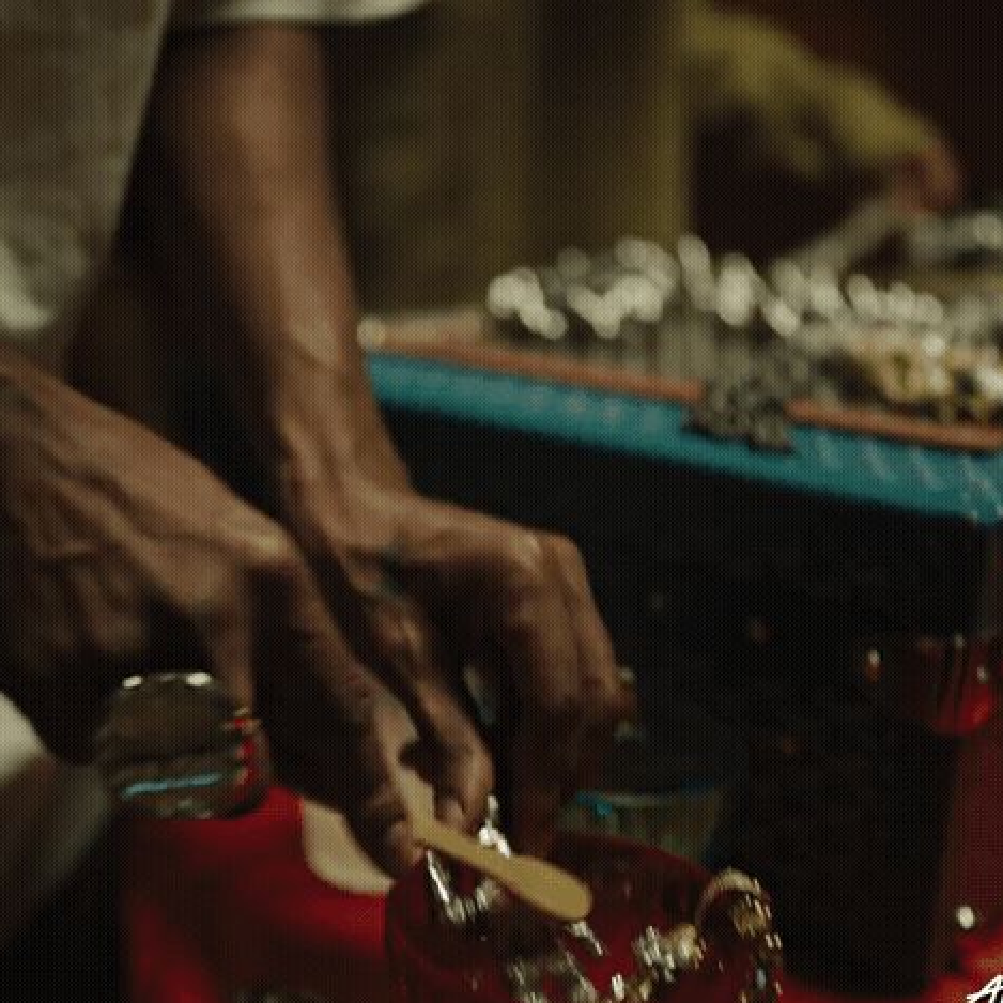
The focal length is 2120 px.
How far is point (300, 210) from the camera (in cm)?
90.5
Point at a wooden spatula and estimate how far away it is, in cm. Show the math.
Pixel: (512, 871)
Endpoints: (411, 822), (591, 907)
Size in pixels = √((591 − 411)² + (907 − 822)²) = 199 px
True size ≈ 6.5 cm
Distance = focal length × true size ÷ size in pixels = 2120 × 6.5 ÷ 199 = 69.2 cm
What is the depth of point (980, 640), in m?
0.749
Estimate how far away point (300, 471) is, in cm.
82.5
